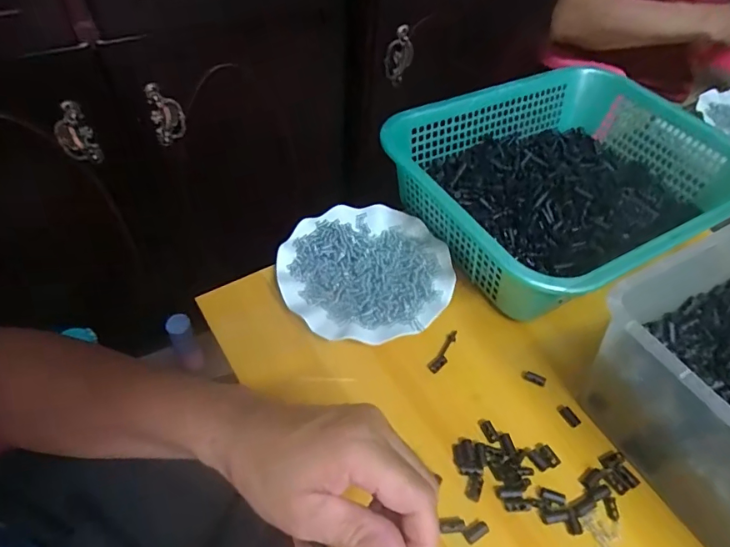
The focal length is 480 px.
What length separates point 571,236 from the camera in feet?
1.720

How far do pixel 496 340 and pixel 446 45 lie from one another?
567 millimetres

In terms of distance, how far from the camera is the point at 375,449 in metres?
0.244

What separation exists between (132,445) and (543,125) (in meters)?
0.644

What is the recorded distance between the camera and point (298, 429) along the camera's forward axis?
25.8 centimetres

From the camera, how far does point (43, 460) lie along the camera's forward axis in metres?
0.430

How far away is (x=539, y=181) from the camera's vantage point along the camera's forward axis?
584 millimetres

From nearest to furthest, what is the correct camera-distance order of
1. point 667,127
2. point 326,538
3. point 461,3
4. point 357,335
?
point 326,538 → point 357,335 → point 667,127 → point 461,3

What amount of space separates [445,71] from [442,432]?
676 mm

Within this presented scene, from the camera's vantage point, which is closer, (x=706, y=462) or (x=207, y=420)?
(x=207, y=420)

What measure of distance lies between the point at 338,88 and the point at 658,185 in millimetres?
470

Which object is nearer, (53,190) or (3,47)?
(3,47)

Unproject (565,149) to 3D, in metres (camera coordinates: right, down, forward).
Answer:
(0.275, -0.170, 0.654)

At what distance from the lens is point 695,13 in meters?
0.812

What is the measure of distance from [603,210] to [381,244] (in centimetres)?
25.9

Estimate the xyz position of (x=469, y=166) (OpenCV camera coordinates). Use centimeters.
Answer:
(12.7, -13.0, 58.1)

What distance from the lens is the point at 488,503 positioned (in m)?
0.381

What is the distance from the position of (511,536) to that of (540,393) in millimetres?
131

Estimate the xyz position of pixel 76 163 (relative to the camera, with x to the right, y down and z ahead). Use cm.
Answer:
(-38.3, -14.6, 63.4)

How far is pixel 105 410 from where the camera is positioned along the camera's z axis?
0.996 ft

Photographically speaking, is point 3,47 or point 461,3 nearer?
point 3,47

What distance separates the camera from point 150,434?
0.296 m

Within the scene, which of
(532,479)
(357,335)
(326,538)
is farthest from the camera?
(357,335)
